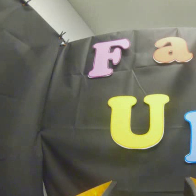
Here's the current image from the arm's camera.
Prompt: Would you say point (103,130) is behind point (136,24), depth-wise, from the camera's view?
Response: no

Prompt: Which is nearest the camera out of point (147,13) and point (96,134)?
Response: point (96,134)

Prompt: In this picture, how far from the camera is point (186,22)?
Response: 173.6 cm

